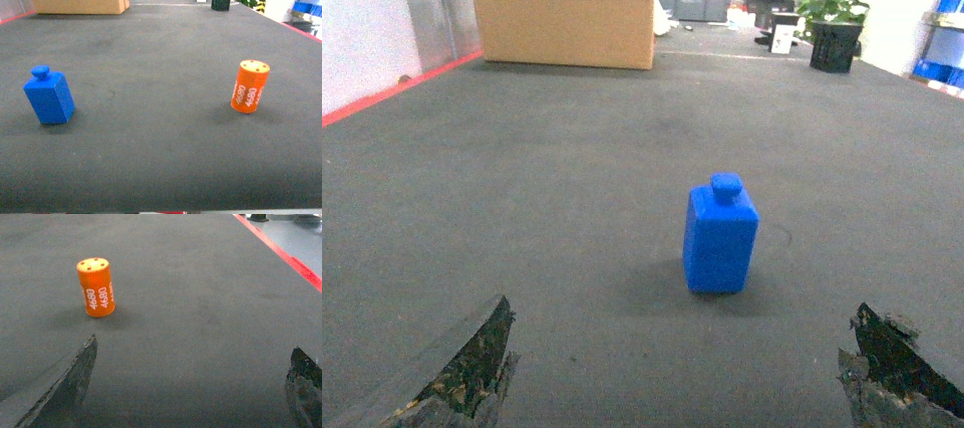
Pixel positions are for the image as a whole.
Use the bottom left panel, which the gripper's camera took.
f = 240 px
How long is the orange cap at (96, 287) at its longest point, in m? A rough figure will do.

The actual length of the orange cap at (96, 287) is close to 0.09 m.

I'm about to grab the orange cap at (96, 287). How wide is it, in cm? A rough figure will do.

In reality, the orange cap at (96, 287) is 4 cm wide.

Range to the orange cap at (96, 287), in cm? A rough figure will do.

The orange cap at (96, 287) appears at a camera distance of 33 cm.

